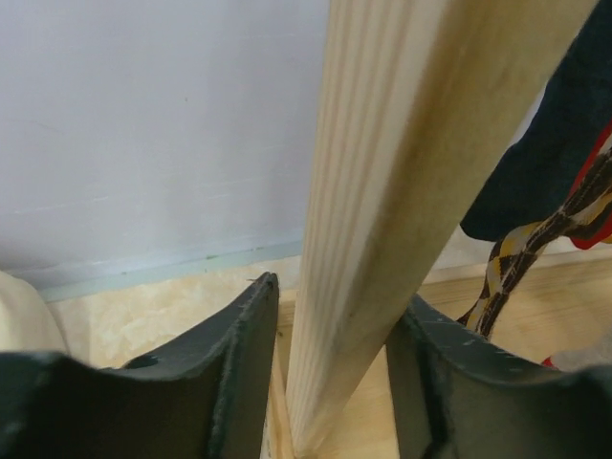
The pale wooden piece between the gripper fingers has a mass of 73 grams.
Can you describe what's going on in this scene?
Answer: A pale wooden piece rises at a slant between two dark gripper fingers, above a light wooden surface. Behind it is a plain whitish wall or panel, and on the right there is some dark fabric with a patterned, twisted strip beside it.
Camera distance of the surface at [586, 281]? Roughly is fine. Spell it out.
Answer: Forty-eight centimetres
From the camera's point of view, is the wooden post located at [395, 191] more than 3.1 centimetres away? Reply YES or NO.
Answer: YES
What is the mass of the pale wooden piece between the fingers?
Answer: 73 grams
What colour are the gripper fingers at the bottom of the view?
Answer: The gripper fingers are black.
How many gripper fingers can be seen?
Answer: There are two gripper fingers in view.
